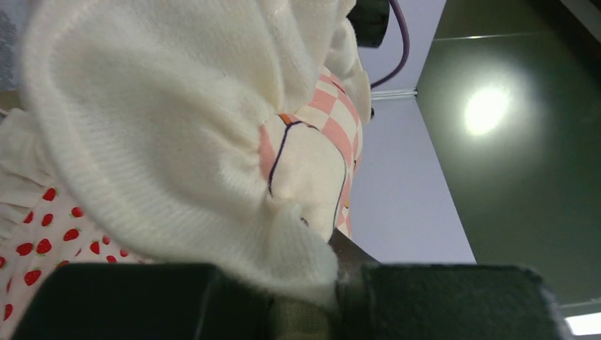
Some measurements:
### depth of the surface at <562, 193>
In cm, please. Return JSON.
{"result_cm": 113.6}

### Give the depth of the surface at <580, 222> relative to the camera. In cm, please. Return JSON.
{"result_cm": 106.6}

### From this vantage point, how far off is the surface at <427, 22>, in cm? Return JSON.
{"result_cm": 106.9}

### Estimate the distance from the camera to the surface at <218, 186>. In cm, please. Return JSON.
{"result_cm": 8.2}

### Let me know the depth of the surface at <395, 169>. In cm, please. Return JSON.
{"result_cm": 98.6}

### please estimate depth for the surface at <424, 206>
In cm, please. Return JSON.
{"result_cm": 91.2}

